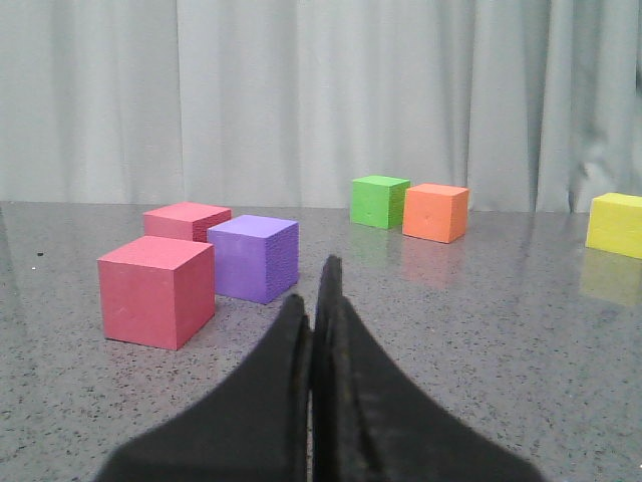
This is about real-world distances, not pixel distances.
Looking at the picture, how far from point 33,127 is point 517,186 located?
751mm

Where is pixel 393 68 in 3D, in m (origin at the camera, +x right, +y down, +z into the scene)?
(0.107, -0.223, 0.736)

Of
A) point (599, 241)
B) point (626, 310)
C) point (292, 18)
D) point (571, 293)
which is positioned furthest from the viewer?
point (292, 18)

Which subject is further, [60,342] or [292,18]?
[292,18]

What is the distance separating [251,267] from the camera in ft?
1.376

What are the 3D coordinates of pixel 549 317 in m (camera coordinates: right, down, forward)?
(0.187, 0.082, 0.408)

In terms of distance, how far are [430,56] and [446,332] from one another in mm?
480

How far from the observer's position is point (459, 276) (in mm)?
497

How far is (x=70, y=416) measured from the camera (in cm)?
27.8

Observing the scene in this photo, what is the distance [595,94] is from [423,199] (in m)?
0.357

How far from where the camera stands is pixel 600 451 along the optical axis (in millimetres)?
257

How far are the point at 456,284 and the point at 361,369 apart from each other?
41.4 centimetres

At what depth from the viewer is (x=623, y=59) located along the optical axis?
72.2 cm

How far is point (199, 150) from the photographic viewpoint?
0.757 meters

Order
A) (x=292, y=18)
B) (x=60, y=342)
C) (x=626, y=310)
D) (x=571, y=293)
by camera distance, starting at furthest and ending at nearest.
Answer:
1. (x=292, y=18)
2. (x=571, y=293)
3. (x=626, y=310)
4. (x=60, y=342)

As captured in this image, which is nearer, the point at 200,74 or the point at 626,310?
the point at 626,310

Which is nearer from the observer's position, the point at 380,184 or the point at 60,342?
the point at 60,342

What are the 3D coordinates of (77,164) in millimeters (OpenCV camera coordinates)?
(-381, -85, 774)

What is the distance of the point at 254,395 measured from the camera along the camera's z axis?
2.90 inches

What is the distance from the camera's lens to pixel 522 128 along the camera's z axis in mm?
741

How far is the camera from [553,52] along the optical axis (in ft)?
2.342

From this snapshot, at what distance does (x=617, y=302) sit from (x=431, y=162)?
0.372 metres

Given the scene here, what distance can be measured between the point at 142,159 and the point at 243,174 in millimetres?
156
